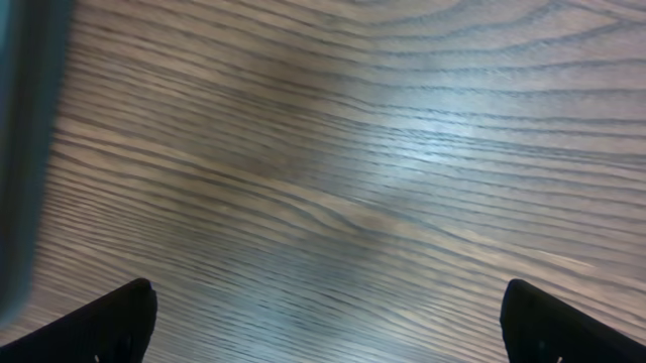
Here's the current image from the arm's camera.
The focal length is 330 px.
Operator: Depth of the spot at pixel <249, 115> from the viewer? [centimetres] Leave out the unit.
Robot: 17.1
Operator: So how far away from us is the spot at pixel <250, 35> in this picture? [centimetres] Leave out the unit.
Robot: 16.6
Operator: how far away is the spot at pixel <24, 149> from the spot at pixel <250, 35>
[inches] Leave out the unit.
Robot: 4.8
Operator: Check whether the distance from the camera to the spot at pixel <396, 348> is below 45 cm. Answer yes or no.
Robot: Yes.
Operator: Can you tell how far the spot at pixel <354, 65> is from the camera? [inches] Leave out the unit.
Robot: 6.5
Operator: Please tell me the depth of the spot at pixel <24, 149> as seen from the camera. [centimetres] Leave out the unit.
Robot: 15.4
